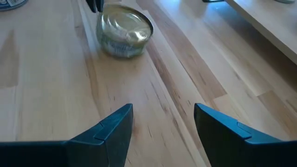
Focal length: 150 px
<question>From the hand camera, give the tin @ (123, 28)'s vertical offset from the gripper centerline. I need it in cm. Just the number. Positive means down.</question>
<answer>-5.4</answer>
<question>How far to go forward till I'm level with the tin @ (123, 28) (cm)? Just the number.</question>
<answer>13.2</answer>
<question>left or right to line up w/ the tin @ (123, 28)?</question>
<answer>left</answer>
